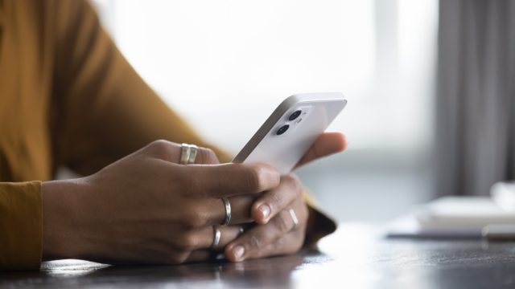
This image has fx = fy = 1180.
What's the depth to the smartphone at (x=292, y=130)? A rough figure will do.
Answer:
Depth: 89 centimetres.
